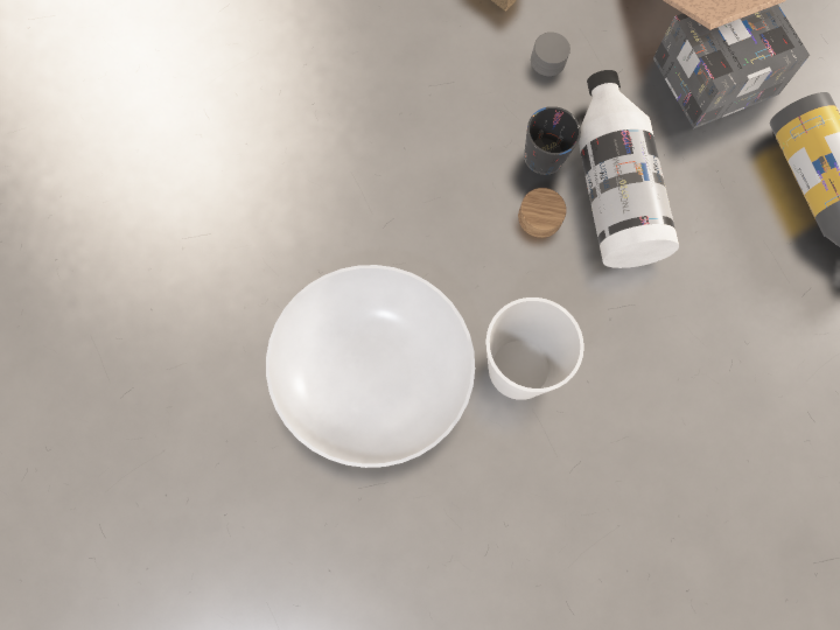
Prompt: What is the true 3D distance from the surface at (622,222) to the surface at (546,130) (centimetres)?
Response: Around 13 centimetres

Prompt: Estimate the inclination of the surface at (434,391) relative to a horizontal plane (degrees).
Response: Around 31 deg

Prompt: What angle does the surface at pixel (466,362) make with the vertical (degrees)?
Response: Around 27 deg

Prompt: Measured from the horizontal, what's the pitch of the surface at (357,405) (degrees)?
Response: Around 0 deg

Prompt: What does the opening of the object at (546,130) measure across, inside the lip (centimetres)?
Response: Around 5 centimetres

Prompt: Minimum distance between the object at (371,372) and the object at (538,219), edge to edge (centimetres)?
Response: Around 12 centimetres

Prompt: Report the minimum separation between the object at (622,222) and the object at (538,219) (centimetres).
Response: Around 2 centimetres

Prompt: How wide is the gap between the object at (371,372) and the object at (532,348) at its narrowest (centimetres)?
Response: Around 1 centimetre

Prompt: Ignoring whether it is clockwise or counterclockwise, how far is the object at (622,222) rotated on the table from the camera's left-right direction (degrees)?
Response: Around 82 deg

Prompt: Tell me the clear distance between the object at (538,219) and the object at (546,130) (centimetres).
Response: Around 2 centimetres

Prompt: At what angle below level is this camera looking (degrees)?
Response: Around 72 deg

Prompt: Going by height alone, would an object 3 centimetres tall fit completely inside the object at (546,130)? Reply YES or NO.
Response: YES

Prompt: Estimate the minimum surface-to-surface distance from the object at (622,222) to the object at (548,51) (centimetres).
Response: Around 3 centimetres

